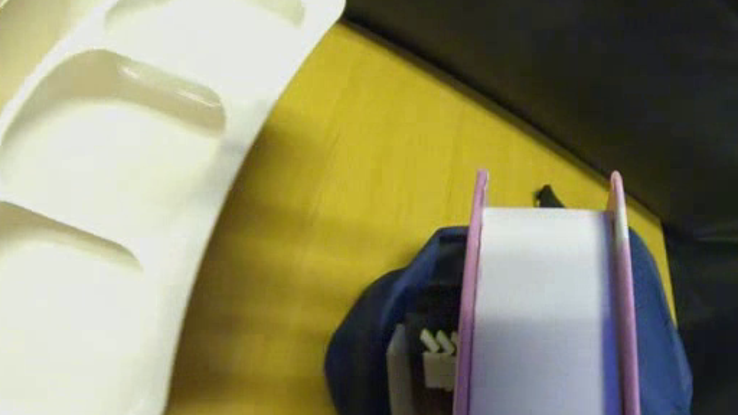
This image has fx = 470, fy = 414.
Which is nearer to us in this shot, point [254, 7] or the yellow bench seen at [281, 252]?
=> Point [254, 7].
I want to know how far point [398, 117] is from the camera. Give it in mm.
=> 455 millimeters.
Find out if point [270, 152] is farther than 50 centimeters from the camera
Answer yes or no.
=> No.
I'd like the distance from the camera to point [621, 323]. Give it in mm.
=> 85 millimeters.
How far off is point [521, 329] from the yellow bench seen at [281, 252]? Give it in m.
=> 0.272 meters.
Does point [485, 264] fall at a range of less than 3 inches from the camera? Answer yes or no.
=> No.
